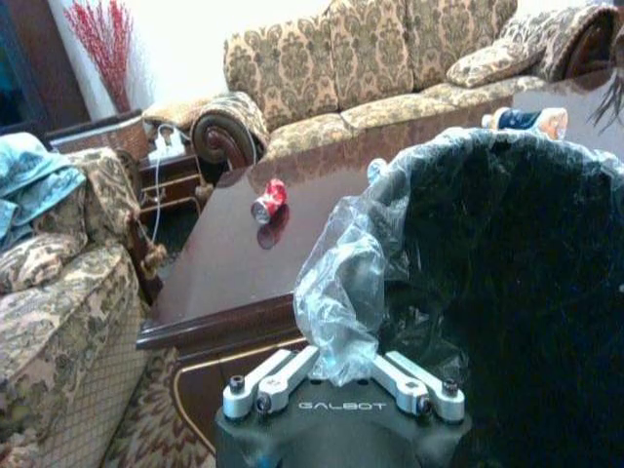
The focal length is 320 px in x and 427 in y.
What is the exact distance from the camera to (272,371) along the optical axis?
0.136 metres

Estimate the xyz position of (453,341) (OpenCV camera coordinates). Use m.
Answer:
(0.097, 0.056, 0.222)

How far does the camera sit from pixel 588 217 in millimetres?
185

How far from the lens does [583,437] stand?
197mm

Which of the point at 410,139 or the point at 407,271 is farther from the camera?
the point at 410,139

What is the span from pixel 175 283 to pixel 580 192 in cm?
67.4

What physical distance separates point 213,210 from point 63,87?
6.572ft

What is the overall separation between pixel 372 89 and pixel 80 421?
1975mm

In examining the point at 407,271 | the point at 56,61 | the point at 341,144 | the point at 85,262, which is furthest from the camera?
the point at 56,61

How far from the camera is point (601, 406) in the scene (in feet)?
0.619

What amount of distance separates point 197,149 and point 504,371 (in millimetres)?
1680

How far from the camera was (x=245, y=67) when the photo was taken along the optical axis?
2.082 metres

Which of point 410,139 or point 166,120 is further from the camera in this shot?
point 166,120

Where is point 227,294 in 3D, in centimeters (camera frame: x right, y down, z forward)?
(-16.9, 8.3, 60.2)

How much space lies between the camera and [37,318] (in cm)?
80.7

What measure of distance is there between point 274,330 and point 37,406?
587 mm

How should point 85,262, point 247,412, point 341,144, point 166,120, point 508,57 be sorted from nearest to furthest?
point 247,412 < point 85,262 < point 341,144 < point 508,57 < point 166,120

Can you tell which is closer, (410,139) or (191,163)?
(410,139)

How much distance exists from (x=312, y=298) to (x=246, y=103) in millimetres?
1930

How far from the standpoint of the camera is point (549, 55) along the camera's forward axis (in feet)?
5.386

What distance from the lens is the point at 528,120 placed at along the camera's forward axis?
0.823 m

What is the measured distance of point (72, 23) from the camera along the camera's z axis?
2.009m

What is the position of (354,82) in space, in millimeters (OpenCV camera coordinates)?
(254, -774, 2115)
